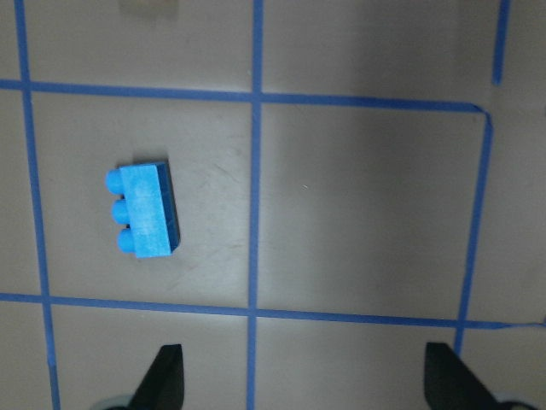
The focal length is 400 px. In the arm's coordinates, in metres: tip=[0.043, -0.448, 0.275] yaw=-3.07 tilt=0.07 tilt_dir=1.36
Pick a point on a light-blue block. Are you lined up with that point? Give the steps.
Light-blue block: pixel (147, 209)
Spot straight below the gripper: (293, 212)
Error right in the image ≈ -0.150 m
Error up in the image ≈ 0.013 m
Image right, in the arm's axes = (cos(yaw), sin(yaw)) = (cos(-3.07), sin(-3.07)) = (-0.997, -0.072)
Image up, in the arm's axes = (-sin(yaw), cos(yaw)) = (0.072, -0.997)
Move = error right × image right + error up × image up = -0.150 × (-0.997, -0.072) + 0.013 × (0.072, -0.997) = (0.150, -0.002) m
Target = tip + move = (0.043, -0.448) + (0.150, -0.002) = (0.193, -0.450) m
Distance to move = √(0.150² + (-0.002)²) = 0.150 m
Lined up (within 0.02 m)? 0.150 ≥ 0.02, so no
